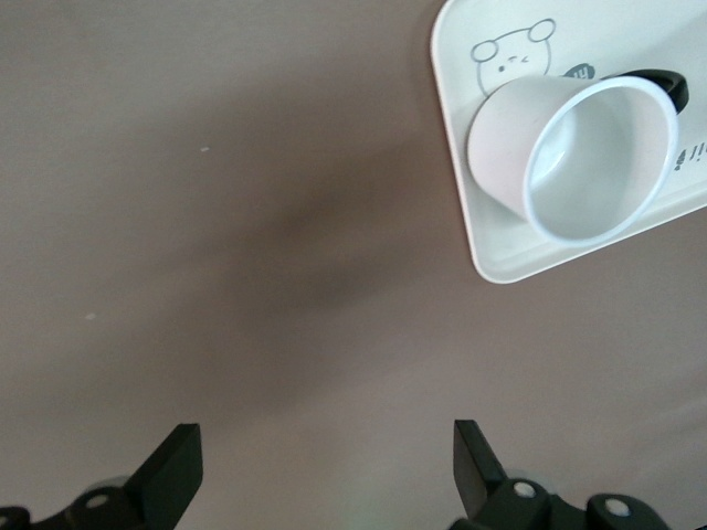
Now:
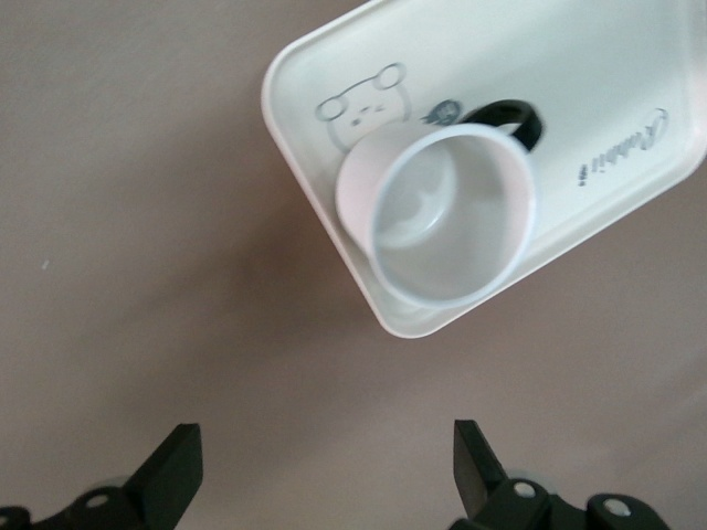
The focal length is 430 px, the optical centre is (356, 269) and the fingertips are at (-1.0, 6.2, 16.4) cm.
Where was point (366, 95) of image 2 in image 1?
[516, 44]
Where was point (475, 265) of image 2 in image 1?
[590, 216]
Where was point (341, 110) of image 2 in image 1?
[492, 55]
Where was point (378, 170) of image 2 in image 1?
[543, 108]
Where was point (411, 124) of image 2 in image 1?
[554, 78]
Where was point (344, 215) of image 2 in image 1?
[471, 155]
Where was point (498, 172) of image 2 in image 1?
[636, 131]
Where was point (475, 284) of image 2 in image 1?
[593, 231]
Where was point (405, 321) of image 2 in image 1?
[495, 267]
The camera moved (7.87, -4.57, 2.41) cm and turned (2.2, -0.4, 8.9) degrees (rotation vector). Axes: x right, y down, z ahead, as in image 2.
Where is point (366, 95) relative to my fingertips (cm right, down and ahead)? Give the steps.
In image 1: (516, 44)
Lens distortion: small
Without the rotation = (516, 44) rotated by (-2.2, 0.4, -8.9) degrees = (481, 42)
Disparity in x = 481 - 366 = 115 px
Pixels from centre = 481 - 356 = 125 px
Depth = (focal length * move right - pixels from centre * move ahead) / disparity = (430 * 7.87 - 125 * 2.41) / 115 = (3384.1 - 301.25) / 115 = 3082.85 / 115 = 26.8 cm
Right of the camera = (x - centre x) * depth / focal length = (366 - 356) * 26.8 / 430 = 0.6 cm
Down from the camera = (y - centre y) * depth / focal length = (95 - 269) * 26.8 / 430 = -10.8 cm
Offset = (right, down, depth) - fingertips = (0.6, -10.8, 26.8) - (-1.0, 6.2, 16.4) = (1.6, -17.0, 10.4) cm
Between the fingers? no
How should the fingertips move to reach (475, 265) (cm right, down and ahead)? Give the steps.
In image 1: (590, 216)
Lens distortion: small
Without the rotation = (590, 216) rotated by (-2.2, 0.4, -8.9) degrees = (583, 197)
Disparity in x = 583 - 475 = 108 px
Pixels from centre = 583 - 356 = 227 px
Depth = (focal length * move right - pixels from centre * move ahead) / disparity = (430 * 7.87 - 227 * 2.41) / 108 = (3384.1 - 547.07) / 108 = 2837.03 / 108 = 26.3 cm
Right of the camera = (x - centre x) * depth / focal length = (475 - 356) * 26.3 / 430 = 7.3 cm
Down from the camera = (y - centre y) * depth / focal length = (265 - 269) * 26.3 / 430 = -0.2 cm
Offset = (right, down, depth) - fingertips = (7.3, -0.2, 26.3) - (-1.0, 6.2, 16.4) = (8.3, -6.4, 9.9) cm
Between the fingers? no
